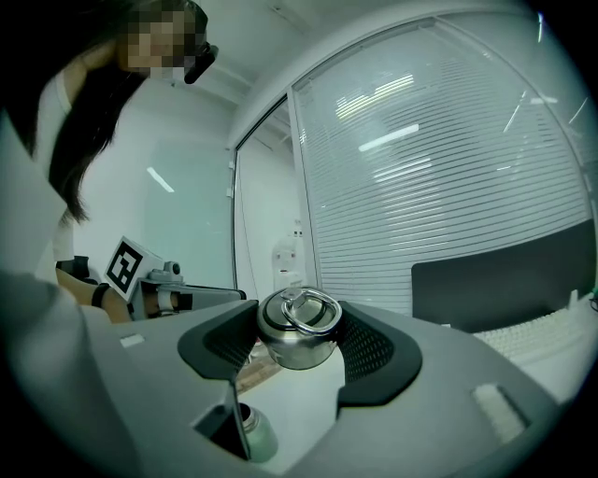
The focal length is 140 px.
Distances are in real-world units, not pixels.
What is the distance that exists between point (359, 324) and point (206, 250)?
136.9cm

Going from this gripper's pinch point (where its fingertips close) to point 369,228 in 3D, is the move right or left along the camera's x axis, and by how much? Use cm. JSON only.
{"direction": "right", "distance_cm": 26.5}

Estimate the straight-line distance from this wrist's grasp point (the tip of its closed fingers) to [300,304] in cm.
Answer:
3.1

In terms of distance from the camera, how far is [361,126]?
50.3 centimetres

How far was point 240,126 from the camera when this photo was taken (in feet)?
4.38

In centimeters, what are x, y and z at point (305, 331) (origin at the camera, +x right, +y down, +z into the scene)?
(0.3, 5.3, 6.5)

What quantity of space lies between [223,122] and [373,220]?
2194 millimetres

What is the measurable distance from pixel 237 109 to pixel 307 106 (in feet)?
5.22

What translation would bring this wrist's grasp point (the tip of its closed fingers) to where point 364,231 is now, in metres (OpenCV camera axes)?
(0.251, -0.059, 0.391)

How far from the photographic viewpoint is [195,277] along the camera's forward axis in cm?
102.3

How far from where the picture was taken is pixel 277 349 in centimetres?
6.9

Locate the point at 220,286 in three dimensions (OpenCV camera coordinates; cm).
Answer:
(-71.1, 48.6, 113.6)

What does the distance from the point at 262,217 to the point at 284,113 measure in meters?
1.77

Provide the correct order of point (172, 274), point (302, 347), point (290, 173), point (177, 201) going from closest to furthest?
point (302, 347), point (172, 274), point (177, 201), point (290, 173)

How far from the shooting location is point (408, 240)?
0.40 m

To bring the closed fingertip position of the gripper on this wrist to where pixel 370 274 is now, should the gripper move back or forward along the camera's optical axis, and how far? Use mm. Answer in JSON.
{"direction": "forward", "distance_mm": 366}

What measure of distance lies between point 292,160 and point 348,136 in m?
2.46

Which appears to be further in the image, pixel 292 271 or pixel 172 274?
pixel 292 271

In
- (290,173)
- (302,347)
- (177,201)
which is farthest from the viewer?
(290,173)

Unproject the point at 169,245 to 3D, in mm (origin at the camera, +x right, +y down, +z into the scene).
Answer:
(-1089, 105, 932)

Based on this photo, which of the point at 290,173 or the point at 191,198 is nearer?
the point at 191,198

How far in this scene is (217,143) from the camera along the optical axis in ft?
4.39

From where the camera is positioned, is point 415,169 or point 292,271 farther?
point 292,271

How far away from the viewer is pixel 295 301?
78 millimetres

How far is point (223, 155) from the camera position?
1.35m

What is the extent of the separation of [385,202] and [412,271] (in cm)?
24.9

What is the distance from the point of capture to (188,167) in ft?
3.58
